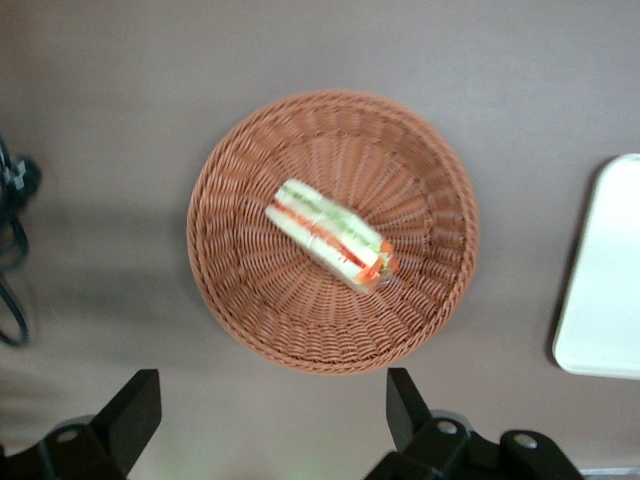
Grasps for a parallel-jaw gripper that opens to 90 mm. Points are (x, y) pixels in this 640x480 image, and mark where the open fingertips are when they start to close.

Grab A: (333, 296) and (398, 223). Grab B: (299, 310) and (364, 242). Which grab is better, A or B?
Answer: A

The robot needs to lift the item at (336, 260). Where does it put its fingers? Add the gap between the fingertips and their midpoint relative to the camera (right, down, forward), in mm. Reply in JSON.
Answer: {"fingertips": [[328, 288], [373, 209]], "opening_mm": 82, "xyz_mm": [24, 4, 345]}

